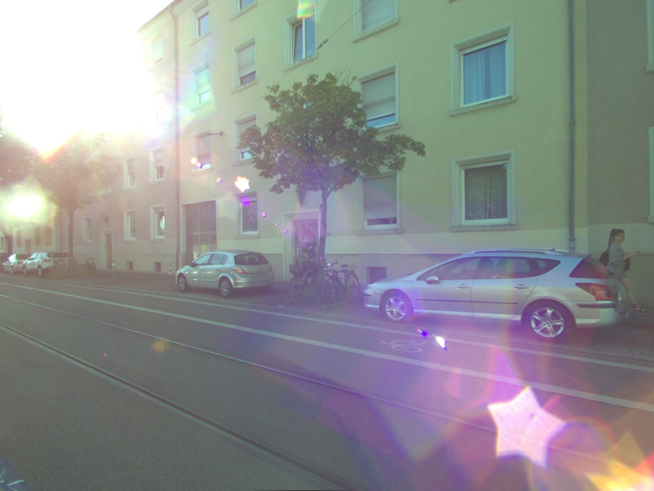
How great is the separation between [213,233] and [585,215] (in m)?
14.9

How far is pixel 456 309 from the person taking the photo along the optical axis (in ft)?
25.1

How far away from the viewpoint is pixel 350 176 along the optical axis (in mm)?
9924

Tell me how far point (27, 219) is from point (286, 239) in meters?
27.6

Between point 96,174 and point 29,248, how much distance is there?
20.7 m

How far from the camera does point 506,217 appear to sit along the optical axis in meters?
11.3

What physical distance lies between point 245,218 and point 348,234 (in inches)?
233

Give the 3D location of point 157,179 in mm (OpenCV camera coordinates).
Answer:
(-9780, -3683, 23048)

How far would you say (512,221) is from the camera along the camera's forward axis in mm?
10719

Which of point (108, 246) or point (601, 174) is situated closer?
point (601, 174)

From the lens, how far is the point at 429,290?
26.0 feet

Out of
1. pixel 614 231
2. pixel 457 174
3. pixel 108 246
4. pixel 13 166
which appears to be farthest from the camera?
pixel 13 166

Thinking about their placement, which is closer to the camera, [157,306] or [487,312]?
[487,312]

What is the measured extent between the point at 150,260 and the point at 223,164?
8.08 metres

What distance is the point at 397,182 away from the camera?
12.7m

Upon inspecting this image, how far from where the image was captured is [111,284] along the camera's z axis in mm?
19103

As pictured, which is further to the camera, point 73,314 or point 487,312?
point 73,314

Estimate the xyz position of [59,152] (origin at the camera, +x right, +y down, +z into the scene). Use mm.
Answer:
(-15677, -5336, 23106)

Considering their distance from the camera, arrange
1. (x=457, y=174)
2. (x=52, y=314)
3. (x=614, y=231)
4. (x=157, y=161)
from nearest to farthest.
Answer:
(x=614, y=231)
(x=52, y=314)
(x=457, y=174)
(x=157, y=161)

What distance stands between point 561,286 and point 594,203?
4080 mm

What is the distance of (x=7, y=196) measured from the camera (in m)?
29.3

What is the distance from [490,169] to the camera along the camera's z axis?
11.7 metres

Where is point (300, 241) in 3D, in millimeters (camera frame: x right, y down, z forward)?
(-1033, -154, 15740)
